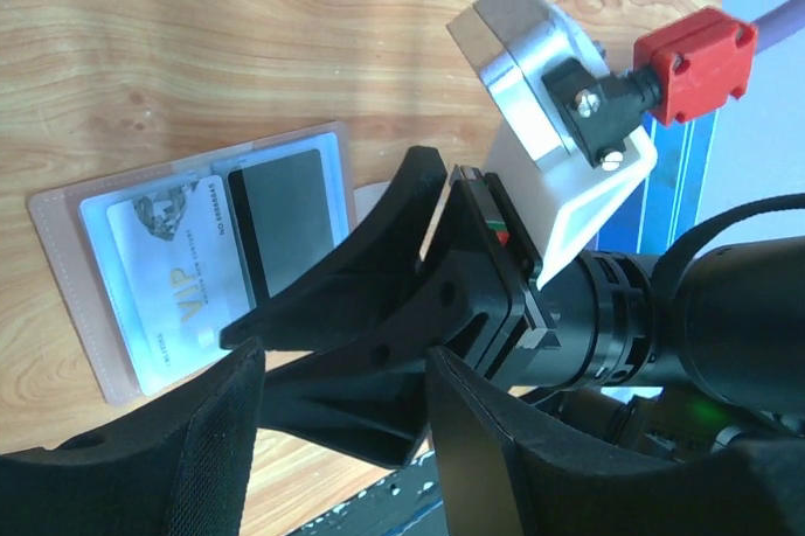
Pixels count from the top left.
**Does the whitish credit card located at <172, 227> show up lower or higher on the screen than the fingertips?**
higher

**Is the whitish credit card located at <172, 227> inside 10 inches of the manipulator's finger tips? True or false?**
true

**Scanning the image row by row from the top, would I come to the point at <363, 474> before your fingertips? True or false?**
false

